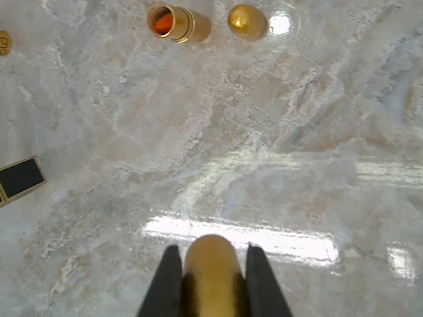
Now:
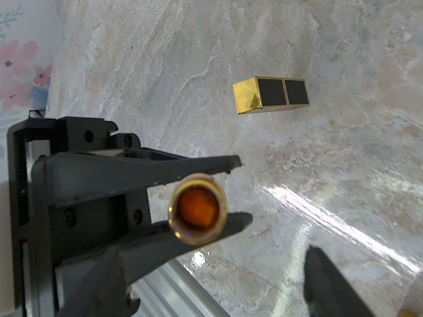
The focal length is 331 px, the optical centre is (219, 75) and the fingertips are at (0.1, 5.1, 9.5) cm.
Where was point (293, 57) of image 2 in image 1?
[18, 135]
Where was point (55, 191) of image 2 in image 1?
out of view
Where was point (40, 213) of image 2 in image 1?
out of view
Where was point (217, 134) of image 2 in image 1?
out of view
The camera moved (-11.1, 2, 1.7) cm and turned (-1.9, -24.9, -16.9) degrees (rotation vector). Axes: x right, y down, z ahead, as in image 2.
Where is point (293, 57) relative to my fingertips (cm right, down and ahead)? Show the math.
Match in image 1: (18, 135)
Lens distortion: small
Corrected for the turn = (18, 135) rotated by (1.9, 24.9, 16.9) degrees = (175, 83)
Parallax in x = 175 - 293 = -118 px
Pixels from centre = 175 - 219 = -44 px
Depth = (focal length * move right - pixels from centre * move ahead) / parallax = (331 * (-11.1) - (-44) * 1.7) / (-118) = (-3674.1 - (-74.8)) / (-118) = -3599.3 / (-118) = 30.5 cm
Right of the camera ≈ 6.8 cm
Down from the camera ≈ -1.5 cm
Offset = (right, down, depth) - fingertips = (6.8, -1.5, 30.5) - (0.1, 5.1, 9.5) = (6.7, -6.6, 21.0) cm
Is that point where the fingertips would close? no
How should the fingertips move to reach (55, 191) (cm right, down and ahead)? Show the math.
Match in image 1: out of view, so can't triangulate
Depth by eye ≈ 13.4 cm
Right of the camera ≈ -6.6 cm
Down from the camera ≈ 4.4 cm
Offset = (right, down, depth) - fingertips = (-6.6, 4.4, 13.4) - (0.1, 5.1, 9.5) = (-6.7, -0.7, 3.9) cm
Is that point where the fingertips would close? no
